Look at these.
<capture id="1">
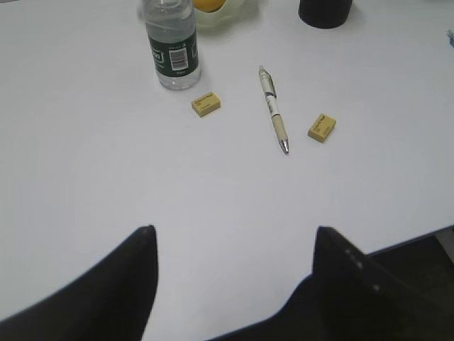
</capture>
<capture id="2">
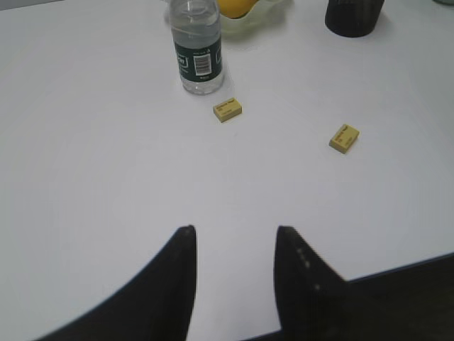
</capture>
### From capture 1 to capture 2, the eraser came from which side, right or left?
Right

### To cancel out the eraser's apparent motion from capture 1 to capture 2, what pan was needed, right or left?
Left

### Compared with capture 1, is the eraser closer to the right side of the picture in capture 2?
No

